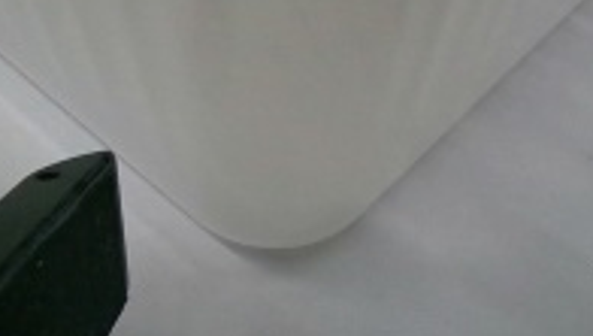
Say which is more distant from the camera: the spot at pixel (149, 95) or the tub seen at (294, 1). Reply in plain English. The spot at pixel (149, 95) sits farther back.
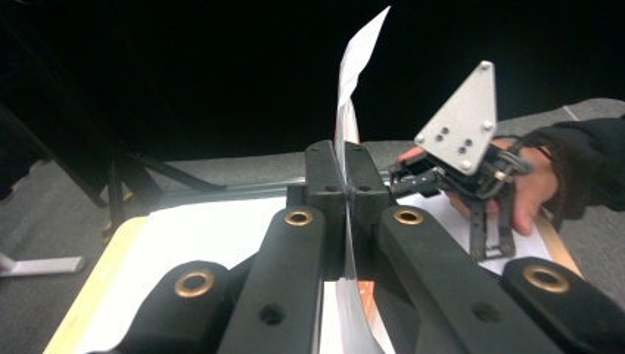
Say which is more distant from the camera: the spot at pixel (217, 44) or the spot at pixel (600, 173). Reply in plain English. The spot at pixel (217, 44) sits farther back.
